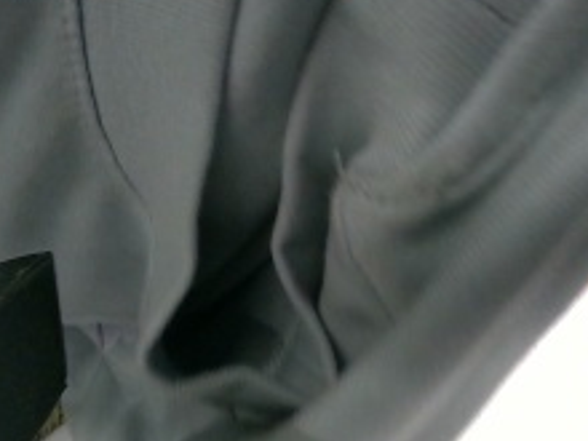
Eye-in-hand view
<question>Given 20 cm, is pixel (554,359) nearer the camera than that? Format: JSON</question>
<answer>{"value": false}</answer>
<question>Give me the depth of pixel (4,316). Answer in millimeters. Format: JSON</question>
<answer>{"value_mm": 74}</answer>
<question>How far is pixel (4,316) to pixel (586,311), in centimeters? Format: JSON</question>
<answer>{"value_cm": 32.2}</answer>
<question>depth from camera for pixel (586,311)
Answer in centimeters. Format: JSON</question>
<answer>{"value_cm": 32.4}</answer>
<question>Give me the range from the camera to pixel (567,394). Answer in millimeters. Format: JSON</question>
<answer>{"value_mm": 270}</answer>
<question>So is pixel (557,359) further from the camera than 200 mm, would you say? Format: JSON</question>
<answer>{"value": true}</answer>
